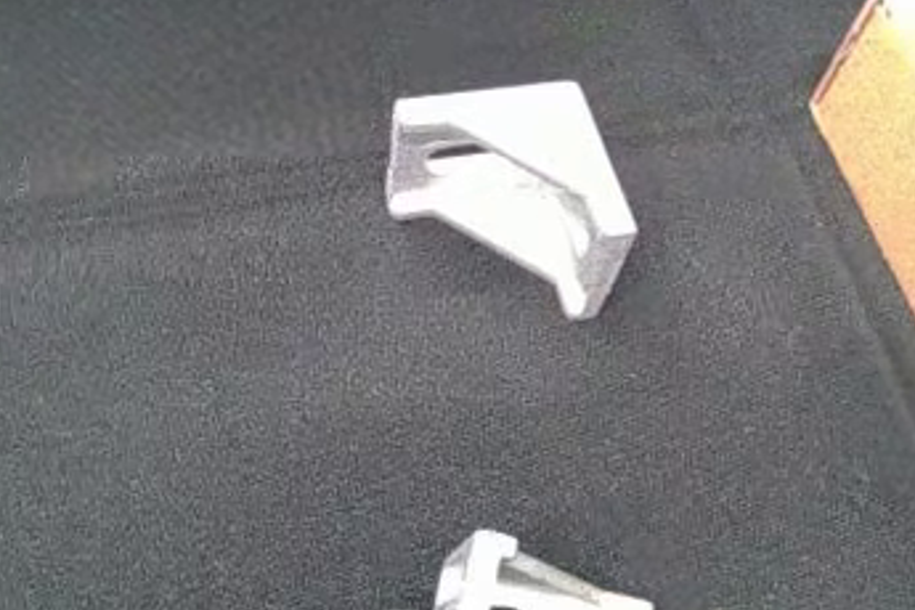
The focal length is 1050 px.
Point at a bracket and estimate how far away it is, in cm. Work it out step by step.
Pixel: (507, 186)
Opposite edges: (400, 101), (634, 236)
Apparent size = sqrt((634 - 400)^2 + (236 - 101)^2) = 270 px
True size: about 5.4 cm
Distance = focal length * true size / apparent size = 1050 * 5.4 / 270 = 21.0 cm
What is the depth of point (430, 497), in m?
0.210
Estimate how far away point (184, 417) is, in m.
0.217
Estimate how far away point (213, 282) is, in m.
0.232
